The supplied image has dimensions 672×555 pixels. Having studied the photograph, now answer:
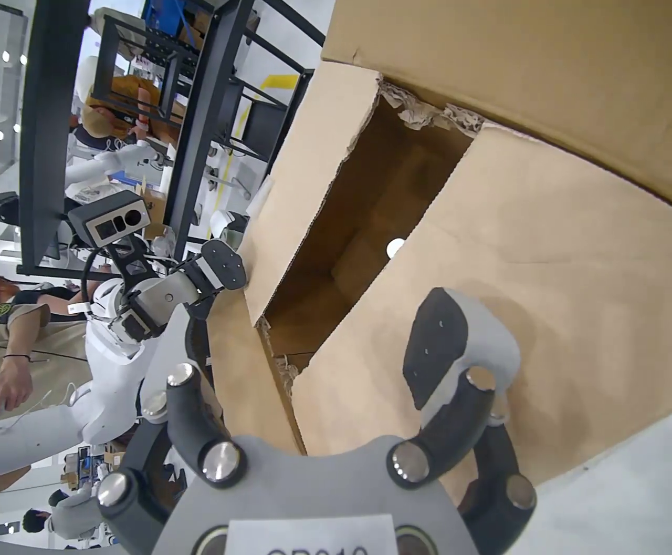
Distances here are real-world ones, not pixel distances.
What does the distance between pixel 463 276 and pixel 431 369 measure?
0.159 ft

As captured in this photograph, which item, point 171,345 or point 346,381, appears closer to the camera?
point 171,345

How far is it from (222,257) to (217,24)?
2.805 ft

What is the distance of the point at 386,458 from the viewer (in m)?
0.06

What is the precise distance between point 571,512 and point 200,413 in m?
0.30

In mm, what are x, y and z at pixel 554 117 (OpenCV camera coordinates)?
(87, -62, 90)

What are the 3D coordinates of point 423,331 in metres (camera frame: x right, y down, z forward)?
(0.034, 0.021, 0.094)

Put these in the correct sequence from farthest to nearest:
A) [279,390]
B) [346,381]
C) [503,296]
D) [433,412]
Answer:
[279,390], [346,381], [503,296], [433,412]

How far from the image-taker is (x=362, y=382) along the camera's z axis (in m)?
0.15

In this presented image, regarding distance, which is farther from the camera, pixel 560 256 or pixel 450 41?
pixel 450 41

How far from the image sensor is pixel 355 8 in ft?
0.57

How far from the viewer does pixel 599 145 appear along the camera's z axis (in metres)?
0.08

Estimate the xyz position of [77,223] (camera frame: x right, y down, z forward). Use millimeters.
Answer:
(-243, -51, 229)

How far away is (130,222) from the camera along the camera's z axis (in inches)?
10.10

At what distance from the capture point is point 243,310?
0.28 meters

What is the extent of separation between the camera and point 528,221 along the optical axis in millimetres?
96

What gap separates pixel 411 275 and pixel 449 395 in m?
0.07

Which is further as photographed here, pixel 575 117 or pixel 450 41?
pixel 450 41

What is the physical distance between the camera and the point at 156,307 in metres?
0.26

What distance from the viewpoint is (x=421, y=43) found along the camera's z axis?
0.440 ft

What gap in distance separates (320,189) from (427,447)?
0.567 ft

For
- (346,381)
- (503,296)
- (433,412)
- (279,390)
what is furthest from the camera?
(279,390)

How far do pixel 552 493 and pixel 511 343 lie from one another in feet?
0.77
